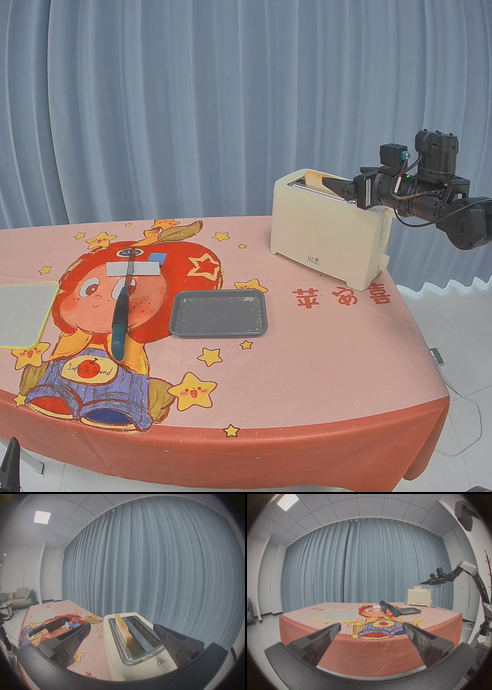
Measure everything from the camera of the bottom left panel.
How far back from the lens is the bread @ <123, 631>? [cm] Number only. 11.2
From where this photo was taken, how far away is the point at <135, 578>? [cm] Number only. 82.2
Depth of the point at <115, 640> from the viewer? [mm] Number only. 113
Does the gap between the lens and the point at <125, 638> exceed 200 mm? no
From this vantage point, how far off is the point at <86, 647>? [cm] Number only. 20.4
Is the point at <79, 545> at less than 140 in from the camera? yes
